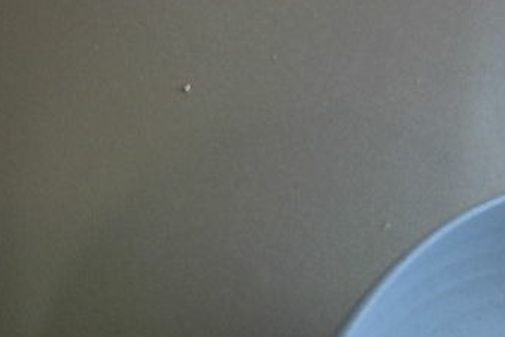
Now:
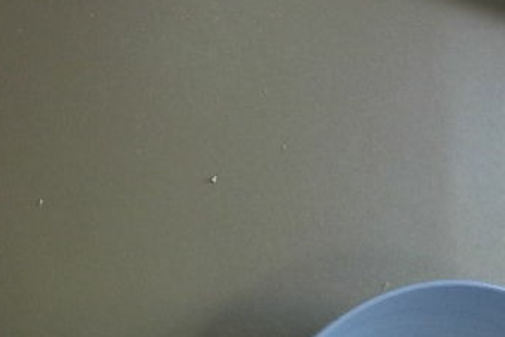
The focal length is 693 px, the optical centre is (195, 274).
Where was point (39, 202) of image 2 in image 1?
out of view
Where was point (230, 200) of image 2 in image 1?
[205, 114]
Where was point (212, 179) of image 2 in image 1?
[185, 88]
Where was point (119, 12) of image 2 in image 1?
out of view
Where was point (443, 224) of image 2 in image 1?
[457, 161]
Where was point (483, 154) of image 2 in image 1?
out of view
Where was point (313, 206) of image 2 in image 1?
[305, 129]
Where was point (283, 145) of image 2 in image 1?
[273, 54]
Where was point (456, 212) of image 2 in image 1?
[473, 148]
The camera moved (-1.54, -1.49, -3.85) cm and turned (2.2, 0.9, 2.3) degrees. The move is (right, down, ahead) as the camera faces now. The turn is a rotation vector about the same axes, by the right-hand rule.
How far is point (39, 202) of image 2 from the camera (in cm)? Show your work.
Match in image 1: out of view, so can't triangulate
Depth ≈ 23.5 cm
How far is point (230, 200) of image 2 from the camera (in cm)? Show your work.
Match in image 1: (205, 114)
Lens distortion: small
Without the rotation = (205, 114) rotated by (-2.2, -0.9, -2.3) degrees = (188, 142)
Parallax in y = 142 - 200 = -58 px
Pixels from centre = 142 - 274 = -132 px
Depth = (focal length · move down - pixels from centre · move ahead) / parallax = (693 · (-1.49) - (-132) · (-3.85)) / (-58) = (-1032.57 - 508.2) / (-58) = -1540.77 / (-58) = 26.6 cm
